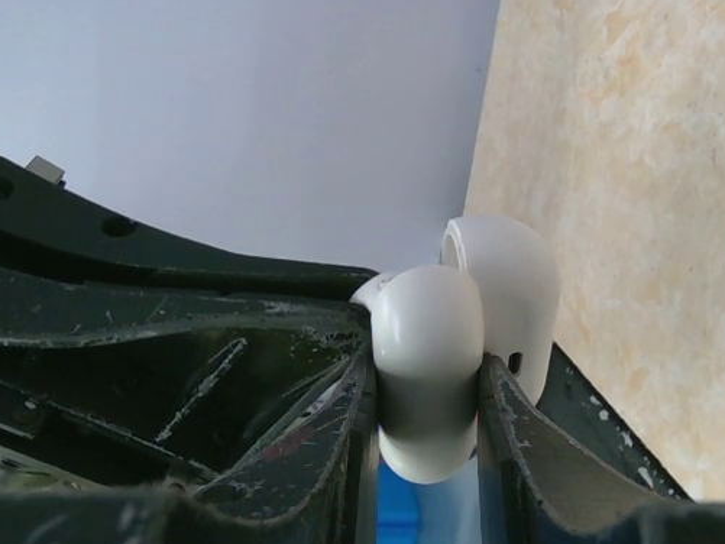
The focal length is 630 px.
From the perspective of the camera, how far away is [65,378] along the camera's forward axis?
17.4 centimetres

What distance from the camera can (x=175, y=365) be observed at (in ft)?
0.567

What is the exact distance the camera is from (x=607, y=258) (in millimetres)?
417

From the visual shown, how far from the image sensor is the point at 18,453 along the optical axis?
17.6 cm

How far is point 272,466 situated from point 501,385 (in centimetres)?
5.3

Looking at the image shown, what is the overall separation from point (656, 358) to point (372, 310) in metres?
0.273

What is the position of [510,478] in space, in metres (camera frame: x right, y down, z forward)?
(0.021, 0.029, 0.085)

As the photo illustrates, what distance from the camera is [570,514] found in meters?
0.063

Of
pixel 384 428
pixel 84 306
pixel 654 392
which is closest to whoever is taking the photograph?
pixel 384 428

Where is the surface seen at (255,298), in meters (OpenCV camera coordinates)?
(-0.025, 0.006, 0.153)

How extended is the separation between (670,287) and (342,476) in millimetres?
312

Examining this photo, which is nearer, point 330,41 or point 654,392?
point 654,392

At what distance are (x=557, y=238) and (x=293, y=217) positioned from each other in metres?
0.429

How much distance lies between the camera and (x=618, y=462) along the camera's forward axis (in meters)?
0.372

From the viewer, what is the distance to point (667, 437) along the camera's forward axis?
32.7cm

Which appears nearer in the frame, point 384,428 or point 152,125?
point 384,428

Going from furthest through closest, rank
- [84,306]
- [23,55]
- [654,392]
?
[23,55]
[654,392]
[84,306]

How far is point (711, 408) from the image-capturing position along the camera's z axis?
0.292 metres

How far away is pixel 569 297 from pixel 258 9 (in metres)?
0.523

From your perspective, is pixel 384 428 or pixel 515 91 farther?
pixel 515 91

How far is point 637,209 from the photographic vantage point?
38.2cm

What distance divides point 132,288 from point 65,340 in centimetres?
1.9

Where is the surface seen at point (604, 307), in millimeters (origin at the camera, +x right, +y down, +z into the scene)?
(167, 24, 413)
